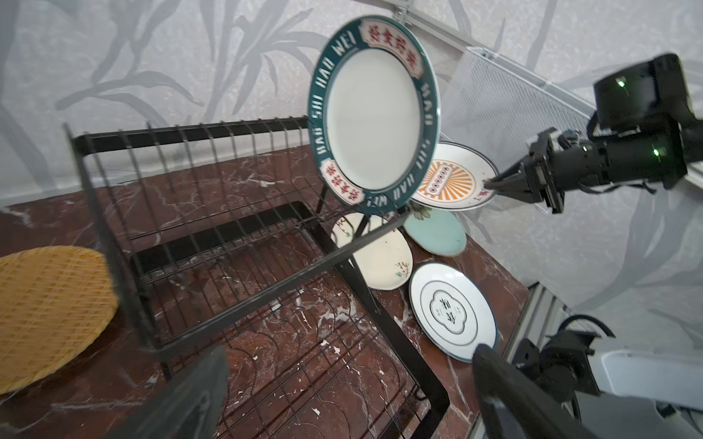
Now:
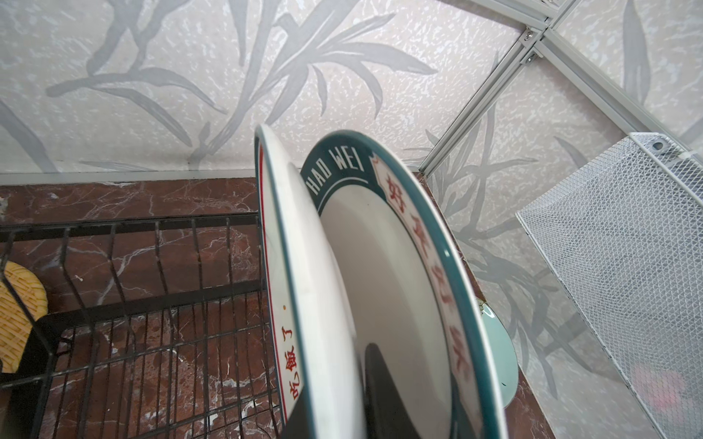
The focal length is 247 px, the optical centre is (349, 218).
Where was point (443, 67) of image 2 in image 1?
hidden
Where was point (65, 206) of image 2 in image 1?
[84, 207]
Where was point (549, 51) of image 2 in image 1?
[414, 19]
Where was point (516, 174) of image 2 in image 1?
hidden
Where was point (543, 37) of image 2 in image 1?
[407, 12]
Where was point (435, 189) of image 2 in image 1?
hidden
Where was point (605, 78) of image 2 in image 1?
[448, 27]
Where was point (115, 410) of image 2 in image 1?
[204, 320]
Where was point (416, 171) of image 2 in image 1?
hidden
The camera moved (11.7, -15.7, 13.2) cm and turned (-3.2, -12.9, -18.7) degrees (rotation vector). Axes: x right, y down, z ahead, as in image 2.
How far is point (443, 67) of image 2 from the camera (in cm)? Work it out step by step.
Same point in image 1: hidden, so can't triangulate
Depth by eye ≈ 49.5 cm
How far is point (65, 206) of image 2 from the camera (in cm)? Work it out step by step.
Same point in image 1: (84, 207)
Lens distortion: small
Corrected for the turn = (84, 207) rotated by (3.2, 12.9, 18.7) degrees = (194, 134)
Disparity in x = 194 - 65 = 129 px
Pixels from centre = 194 - 349 = -155 px
Depth = (focal length × move right - pixels from centre × move ahead) / disparity = (247 × 11.7 - (-155) × 13.2) / 129 = (2889.9 - (-2046)) / 129 = 4935.9 / 129 = 38.3 cm
